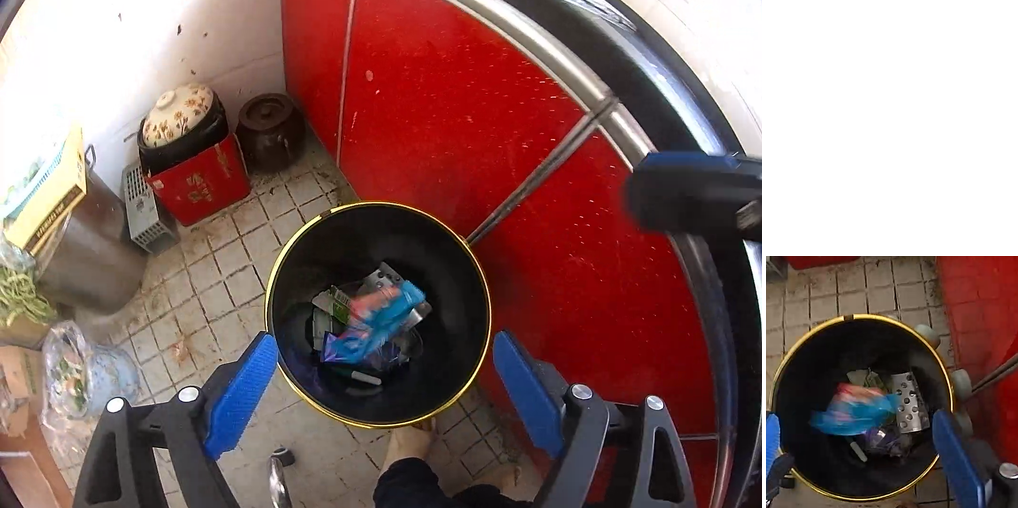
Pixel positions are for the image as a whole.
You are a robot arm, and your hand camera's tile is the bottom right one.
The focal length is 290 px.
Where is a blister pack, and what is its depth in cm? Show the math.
Position in the image: (910, 405)
Endpoints: (904, 373), (914, 432)
Apparent size = √((914 − 904)² + (432 − 373)²) = 60 px
Actual size ≈ 12.0 cm
Depth = focal length × actual size ÷ apparent size = 290 × 12.0 ÷ 60 = 58.0 cm
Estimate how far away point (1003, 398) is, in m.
0.316
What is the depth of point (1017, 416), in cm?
26.3
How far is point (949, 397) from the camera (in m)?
0.340
